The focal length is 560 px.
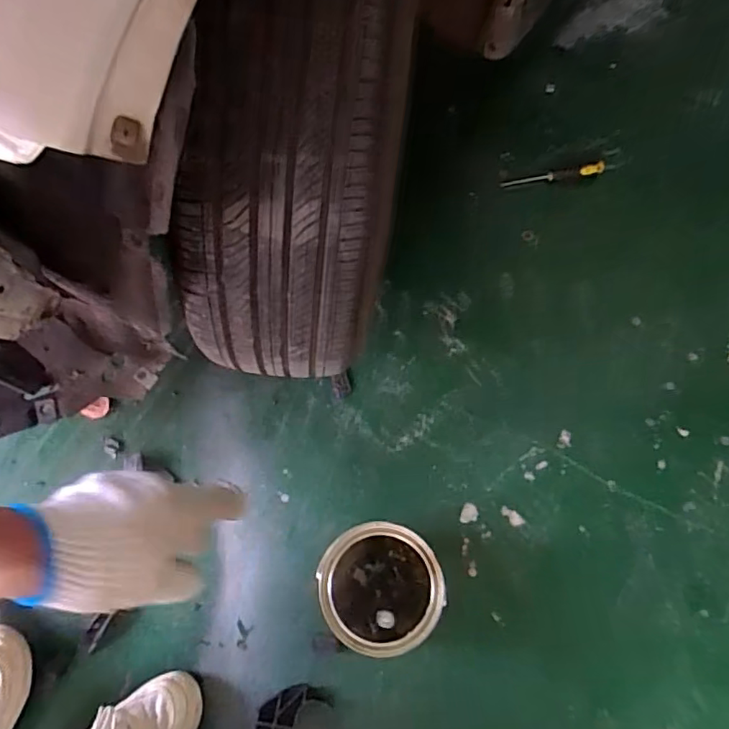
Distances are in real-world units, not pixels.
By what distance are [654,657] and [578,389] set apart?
0.418 meters

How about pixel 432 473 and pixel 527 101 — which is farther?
pixel 527 101

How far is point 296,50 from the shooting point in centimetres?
45.4

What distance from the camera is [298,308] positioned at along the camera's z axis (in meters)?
0.574

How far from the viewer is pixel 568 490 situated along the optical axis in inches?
36.16

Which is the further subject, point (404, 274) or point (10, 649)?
point (404, 274)

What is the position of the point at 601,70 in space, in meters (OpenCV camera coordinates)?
(0.520, -0.645, 1.231)

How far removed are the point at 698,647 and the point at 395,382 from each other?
0.606 meters

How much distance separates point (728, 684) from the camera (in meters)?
0.810

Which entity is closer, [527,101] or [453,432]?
[453,432]

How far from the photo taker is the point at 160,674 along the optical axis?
81.7 centimetres

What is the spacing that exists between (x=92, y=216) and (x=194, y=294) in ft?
0.392

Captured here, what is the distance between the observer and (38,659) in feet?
2.770

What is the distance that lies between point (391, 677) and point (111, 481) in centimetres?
63.2

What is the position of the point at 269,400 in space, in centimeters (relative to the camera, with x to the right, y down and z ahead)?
(-16.6, 6.2, 97.5)

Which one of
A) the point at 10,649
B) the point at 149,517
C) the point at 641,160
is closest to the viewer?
the point at 149,517

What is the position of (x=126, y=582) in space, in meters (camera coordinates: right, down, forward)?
(-0.144, 0.133, 0.341)

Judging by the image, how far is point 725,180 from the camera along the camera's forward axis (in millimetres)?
1140

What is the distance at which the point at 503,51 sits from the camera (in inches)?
35.34

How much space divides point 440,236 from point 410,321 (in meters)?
0.192

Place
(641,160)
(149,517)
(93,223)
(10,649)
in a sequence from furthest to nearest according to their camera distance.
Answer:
(641,160)
(10,649)
(93,223)
(149,517)

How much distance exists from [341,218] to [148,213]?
163 mm

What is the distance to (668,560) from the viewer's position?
0.873 m
